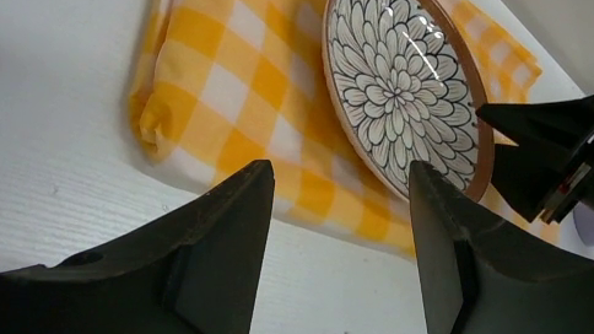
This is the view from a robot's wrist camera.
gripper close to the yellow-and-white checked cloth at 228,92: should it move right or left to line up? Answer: left
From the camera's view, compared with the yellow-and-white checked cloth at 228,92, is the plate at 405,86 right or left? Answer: right
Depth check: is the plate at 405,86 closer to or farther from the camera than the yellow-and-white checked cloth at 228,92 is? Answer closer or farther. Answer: farther
